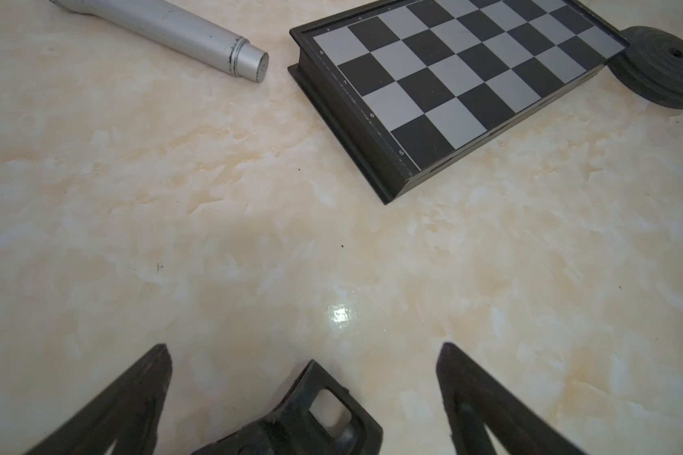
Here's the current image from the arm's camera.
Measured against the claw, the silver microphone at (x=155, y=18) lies left.
